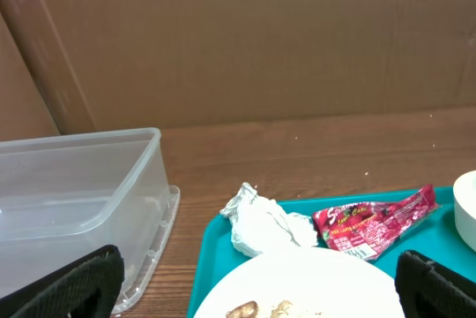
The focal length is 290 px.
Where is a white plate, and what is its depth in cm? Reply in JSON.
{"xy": [316, 277], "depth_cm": 25.6}
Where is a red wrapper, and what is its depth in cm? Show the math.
Position in the image: (360, 228)
Endpoints: (324, 240), (427, 216)
Apparent size = √((427 − 324)² + (240 − 216)²) = 106 px
Actual size ≈ 11.2 cm
Distance = focal length × actual size / apparent size = 290 × 11.2 / 106 = 30.6 cm
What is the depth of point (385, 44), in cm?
52.9
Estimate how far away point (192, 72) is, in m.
0.58
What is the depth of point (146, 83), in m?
0.60
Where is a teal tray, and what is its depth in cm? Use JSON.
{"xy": [433, 238], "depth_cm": 29.9}
